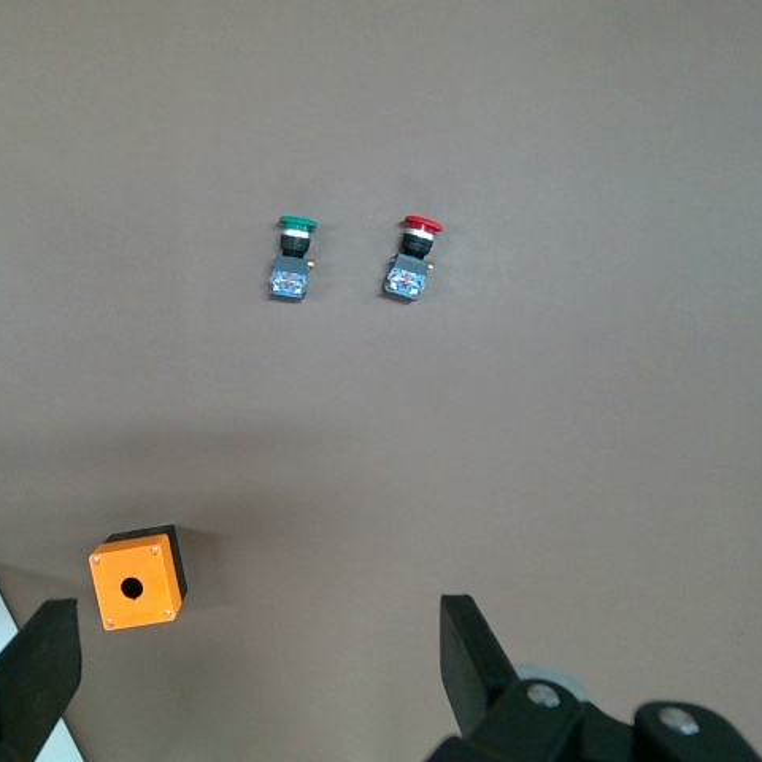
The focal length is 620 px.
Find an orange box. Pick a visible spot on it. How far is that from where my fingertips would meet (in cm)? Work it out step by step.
Where the fingertips would meet: pixel (260, 607), depth ≈ 16.4 cm
Orange box: pixel (140, 583), depth ≈ 60.5 cm
Forward = object depth - fingertip depth = 60.5 - 16.4 = 44.1 cm
Right of the fingertips ≈ -14.7 cm
Down from the fingertips ≈ 13.8 cm
Distance = sqrt(forward^2 + right^2 + down^2) = sqrt(44.1^2 + (-14.7)^2 + 13.8^2) = 48.5 cm
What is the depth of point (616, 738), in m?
0.100
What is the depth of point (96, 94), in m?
0.611
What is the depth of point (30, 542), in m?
0.659
